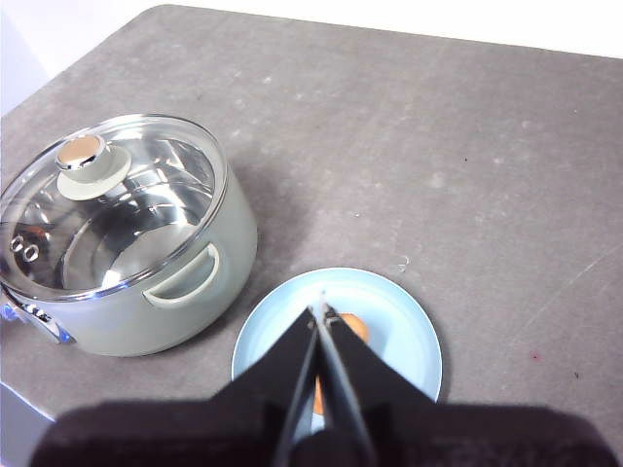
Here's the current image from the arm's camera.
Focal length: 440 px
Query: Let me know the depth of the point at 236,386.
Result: around 8.4 centimeters
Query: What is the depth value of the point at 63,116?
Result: around 76.5 centimeters
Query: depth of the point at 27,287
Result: around 38.5 centimeters
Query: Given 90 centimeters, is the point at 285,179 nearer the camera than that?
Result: yes
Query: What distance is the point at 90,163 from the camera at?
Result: around 39.0 centimeters
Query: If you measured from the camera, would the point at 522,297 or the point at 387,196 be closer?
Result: the point at 522,297
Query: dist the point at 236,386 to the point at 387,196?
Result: around 49.4 centimeters
